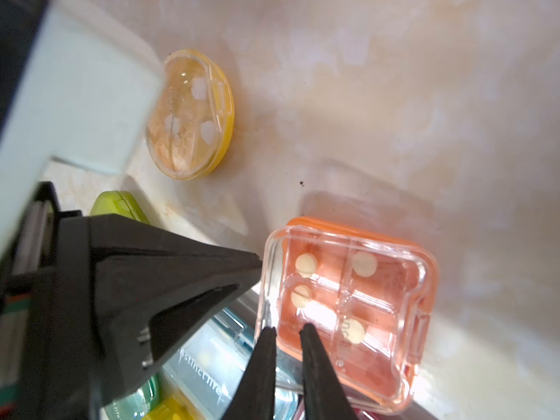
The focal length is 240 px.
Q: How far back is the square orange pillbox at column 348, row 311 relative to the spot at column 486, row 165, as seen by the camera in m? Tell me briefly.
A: It's 0.026m deeper.
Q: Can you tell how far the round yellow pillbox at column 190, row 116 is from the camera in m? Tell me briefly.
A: Approximately 0.163m.
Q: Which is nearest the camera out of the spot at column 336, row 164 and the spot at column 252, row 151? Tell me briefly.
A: The spot at column 336, row 164.
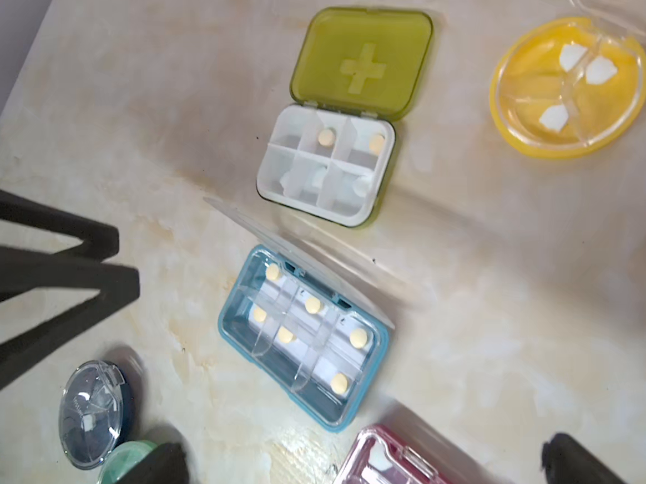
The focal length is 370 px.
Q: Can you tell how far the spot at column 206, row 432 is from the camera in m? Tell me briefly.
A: Approximately 0.278m.
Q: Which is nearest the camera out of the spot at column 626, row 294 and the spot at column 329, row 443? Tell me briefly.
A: The spot at column 626, row 294.
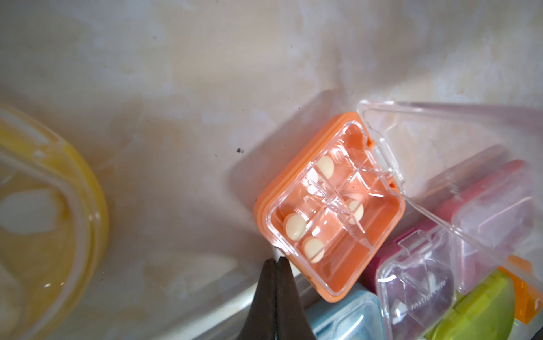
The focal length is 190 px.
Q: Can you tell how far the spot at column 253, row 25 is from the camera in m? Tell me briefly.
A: Approximately 0.082m.
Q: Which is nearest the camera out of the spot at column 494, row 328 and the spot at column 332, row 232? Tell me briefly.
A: The spot at column 332, row 232.
